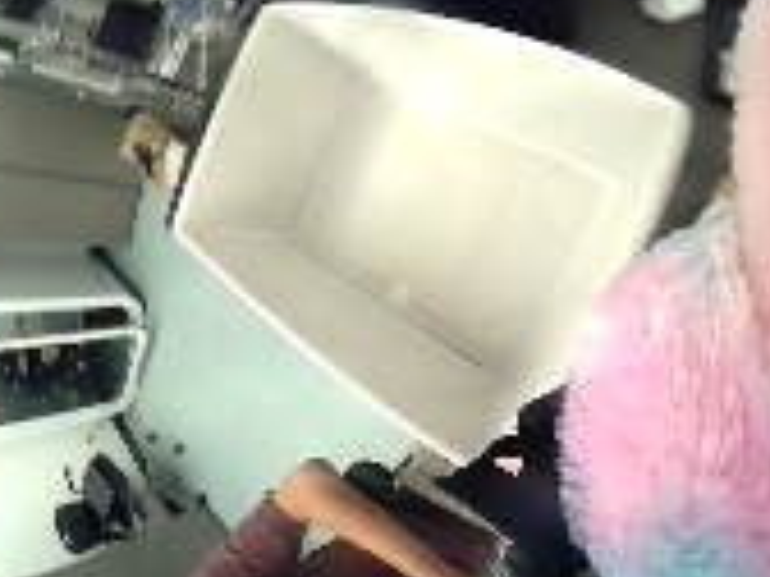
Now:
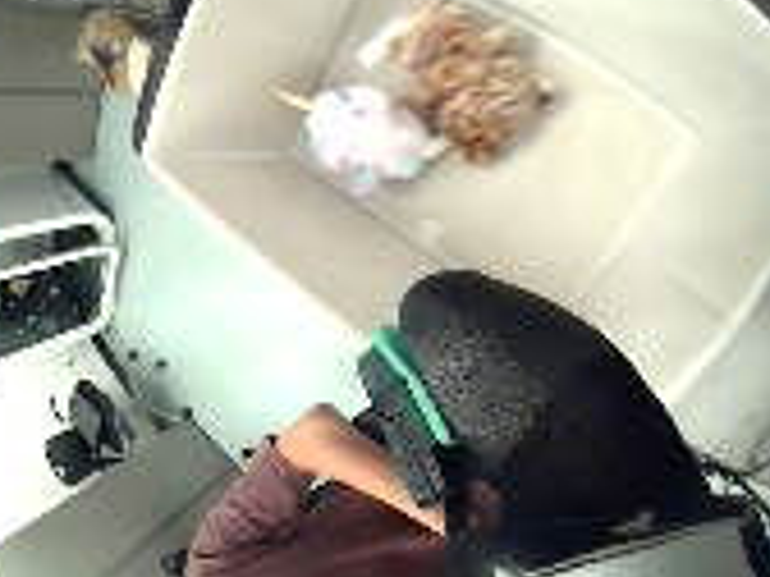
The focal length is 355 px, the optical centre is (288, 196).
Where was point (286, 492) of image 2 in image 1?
[281, 540]
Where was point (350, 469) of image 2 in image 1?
[346, 522]
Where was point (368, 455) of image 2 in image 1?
[364, 509]
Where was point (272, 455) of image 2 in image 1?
[269, 505]
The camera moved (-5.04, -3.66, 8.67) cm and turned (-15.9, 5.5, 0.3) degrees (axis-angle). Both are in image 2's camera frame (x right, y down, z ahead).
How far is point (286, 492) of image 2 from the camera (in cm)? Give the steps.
Match in image 1: (281, 540)
Lens distortion: too large to triangulate
Depth ≈ 43.8 cm
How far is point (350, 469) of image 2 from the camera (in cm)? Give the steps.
Match in image 1: (346, 522)
Lens distortion: too large to triangulate
Depth ≈ 40.7 cm
